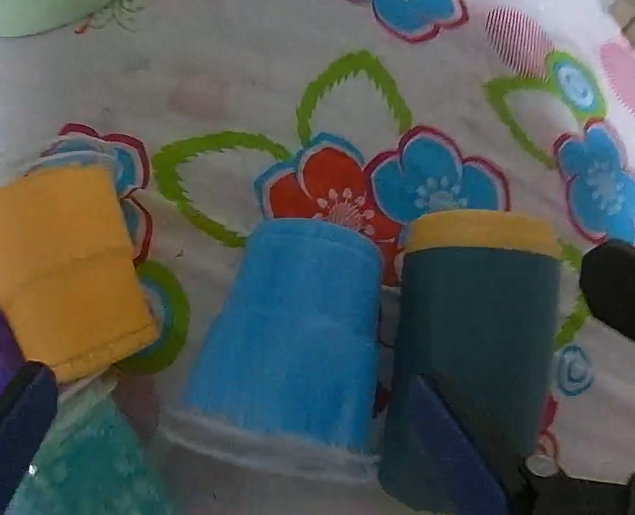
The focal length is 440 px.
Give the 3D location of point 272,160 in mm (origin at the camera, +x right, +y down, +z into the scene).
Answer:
(-20, -45, 203)

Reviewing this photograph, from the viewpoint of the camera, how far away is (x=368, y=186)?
205 millimetres

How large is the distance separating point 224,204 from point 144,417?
103mm

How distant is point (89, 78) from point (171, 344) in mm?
150

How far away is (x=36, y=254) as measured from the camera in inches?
5.01

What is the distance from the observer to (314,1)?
0.731 feet

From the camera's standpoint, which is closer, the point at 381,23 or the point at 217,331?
the point at 217,331

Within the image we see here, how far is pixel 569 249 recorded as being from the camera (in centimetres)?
20.9

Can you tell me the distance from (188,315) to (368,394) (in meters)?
0.09

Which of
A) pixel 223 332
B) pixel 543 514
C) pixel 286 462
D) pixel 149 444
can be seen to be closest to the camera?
pixel 543 514

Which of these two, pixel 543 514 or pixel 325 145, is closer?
pixel 543 514

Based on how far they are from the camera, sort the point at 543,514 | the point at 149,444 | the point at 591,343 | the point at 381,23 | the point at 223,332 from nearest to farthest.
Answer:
the point at 543,514, the point at 223,332, the point at 149,444, the point at 591,343, the point at 381,23

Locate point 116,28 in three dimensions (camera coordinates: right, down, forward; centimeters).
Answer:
(-11.0, -13.3, 20.9)

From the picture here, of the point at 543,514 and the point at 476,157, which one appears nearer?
the point at 543,514

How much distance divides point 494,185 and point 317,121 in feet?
0.31

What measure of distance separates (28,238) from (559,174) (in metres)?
0.25

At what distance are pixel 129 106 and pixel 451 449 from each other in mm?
206

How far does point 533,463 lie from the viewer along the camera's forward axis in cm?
7.6

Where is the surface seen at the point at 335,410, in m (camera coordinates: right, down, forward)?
(0.006, 0.045, 0.125)

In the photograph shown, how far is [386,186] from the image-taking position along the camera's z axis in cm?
20.5

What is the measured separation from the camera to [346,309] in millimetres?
142

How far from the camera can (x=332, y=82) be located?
213mm

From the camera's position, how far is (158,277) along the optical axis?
0.616 ft
